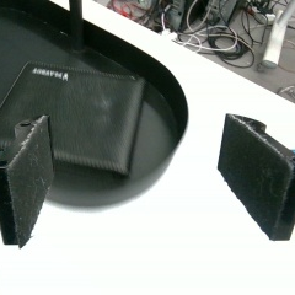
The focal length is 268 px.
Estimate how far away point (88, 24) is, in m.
0.251
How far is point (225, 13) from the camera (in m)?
1.409
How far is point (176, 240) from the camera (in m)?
0.182
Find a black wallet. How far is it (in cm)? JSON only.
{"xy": [70, 116], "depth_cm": 21.4}
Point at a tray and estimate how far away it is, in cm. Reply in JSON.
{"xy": [160, 134], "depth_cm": 22.2}
